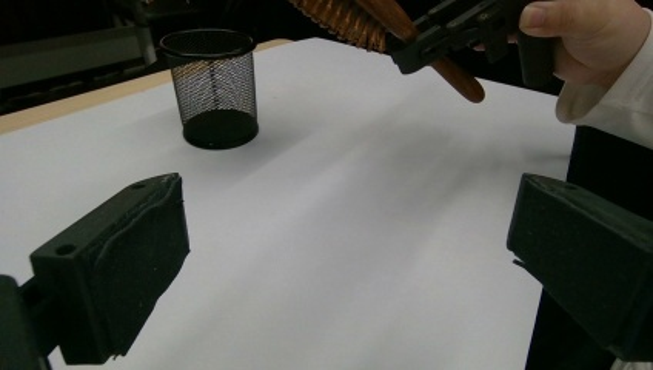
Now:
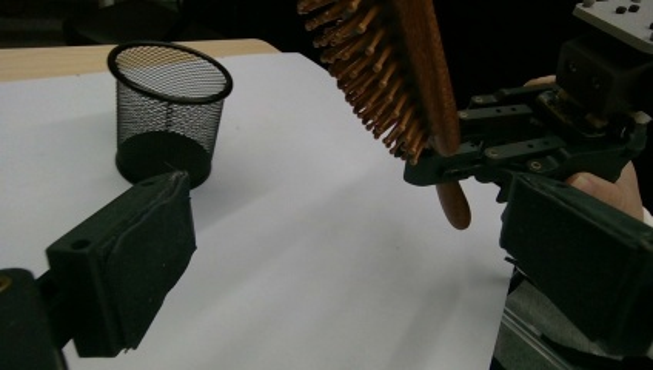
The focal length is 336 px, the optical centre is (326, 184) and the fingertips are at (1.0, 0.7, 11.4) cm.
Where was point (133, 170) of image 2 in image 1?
[198, 138]
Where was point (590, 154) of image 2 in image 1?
out of view
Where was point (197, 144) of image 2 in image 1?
[242, 112]
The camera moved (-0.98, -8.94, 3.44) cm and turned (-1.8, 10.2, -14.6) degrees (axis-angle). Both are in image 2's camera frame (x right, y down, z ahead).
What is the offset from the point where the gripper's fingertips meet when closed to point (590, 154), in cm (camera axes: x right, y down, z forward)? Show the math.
Same point in image 1: out of view, so can't triangulate
Depth ≈ 18.5 cm
Right of the camera ≈ 14.8 cm
Down from the camera ≈ -1.7 cm
From the fingertips = (right, down, depth) - fingertips = (14.8, -1.7, 18.5) - (1.0, 0.7, 11.4) = (13.8, -2.4, 7.1) cm
Would the fingertips close on that exact spot? no
